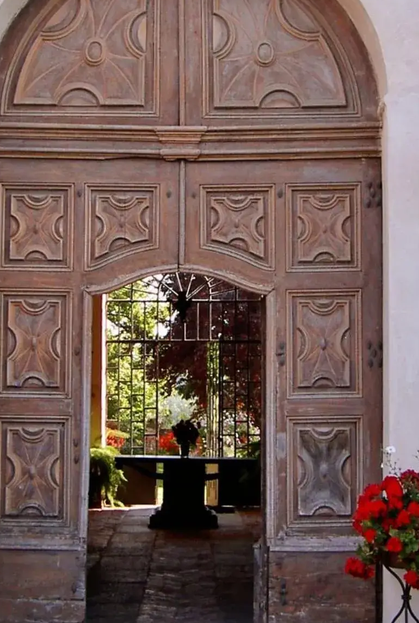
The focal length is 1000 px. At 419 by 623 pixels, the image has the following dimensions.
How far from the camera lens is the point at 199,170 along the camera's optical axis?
554cm

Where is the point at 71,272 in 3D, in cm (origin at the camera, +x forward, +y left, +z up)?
(550, 76, 21)

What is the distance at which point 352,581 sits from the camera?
17.7 ft

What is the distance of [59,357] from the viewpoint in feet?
18.0

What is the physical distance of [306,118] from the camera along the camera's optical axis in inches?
218

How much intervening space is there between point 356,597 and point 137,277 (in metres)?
2.08

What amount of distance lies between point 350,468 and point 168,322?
21.9 ft

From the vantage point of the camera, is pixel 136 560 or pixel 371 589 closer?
pixel 371 589

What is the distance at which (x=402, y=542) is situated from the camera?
4.83m

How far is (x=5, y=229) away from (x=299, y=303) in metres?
1.67

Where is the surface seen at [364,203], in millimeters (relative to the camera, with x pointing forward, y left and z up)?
(5519, -857, 599)

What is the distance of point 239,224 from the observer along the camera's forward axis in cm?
552

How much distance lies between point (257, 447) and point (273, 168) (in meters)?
6.62

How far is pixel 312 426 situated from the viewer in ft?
18.0

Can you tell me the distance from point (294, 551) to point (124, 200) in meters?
2.11

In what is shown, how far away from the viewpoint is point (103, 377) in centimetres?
1188

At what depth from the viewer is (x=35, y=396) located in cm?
548

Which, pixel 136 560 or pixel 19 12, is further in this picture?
pixel 136 560

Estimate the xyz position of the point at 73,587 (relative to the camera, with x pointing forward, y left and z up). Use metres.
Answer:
(5.39, 0.73, -1.47)

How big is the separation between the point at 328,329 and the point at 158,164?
4.28 feet
